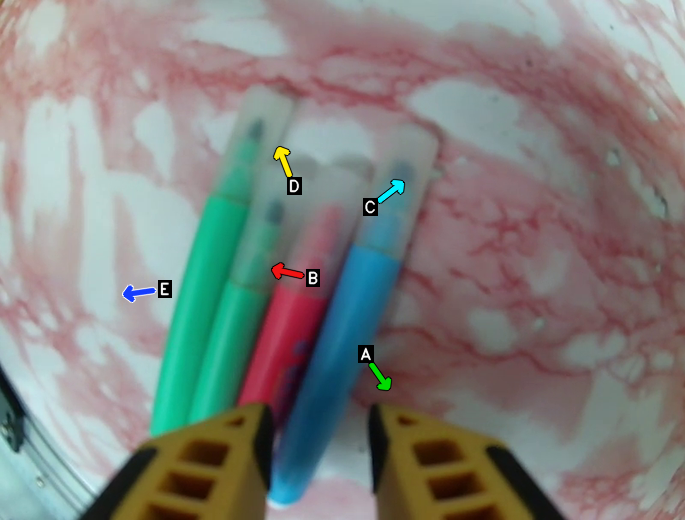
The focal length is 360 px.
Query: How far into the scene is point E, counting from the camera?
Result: Roughly 13cm from the viewpoint.
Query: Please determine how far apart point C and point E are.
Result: I'd say 11cm.
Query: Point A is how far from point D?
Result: About 8cm.
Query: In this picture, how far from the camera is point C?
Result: The depth is 10cm.
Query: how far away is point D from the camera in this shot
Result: Close to 11cm.
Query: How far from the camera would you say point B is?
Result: That's 10cm.
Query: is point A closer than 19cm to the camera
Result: yep
